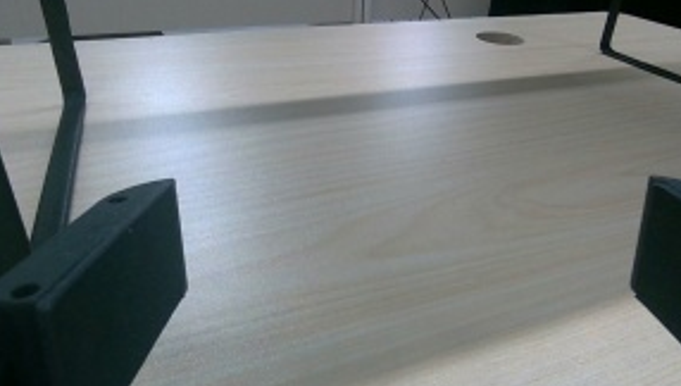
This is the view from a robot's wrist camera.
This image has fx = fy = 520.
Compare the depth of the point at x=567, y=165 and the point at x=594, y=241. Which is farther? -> the point at x=567, y=165
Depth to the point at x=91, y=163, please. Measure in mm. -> roughly 322 millimeters
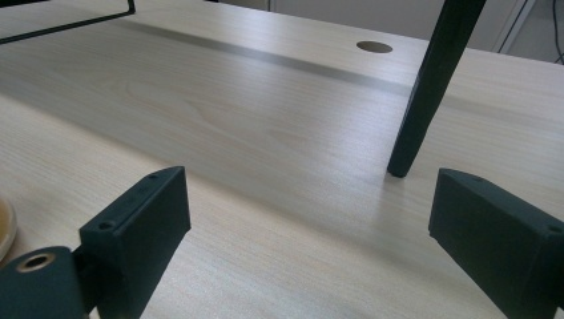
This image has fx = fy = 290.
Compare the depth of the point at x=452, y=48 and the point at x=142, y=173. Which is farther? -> the point at x=142, y=173
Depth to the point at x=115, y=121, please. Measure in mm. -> roughly 292 millimeters
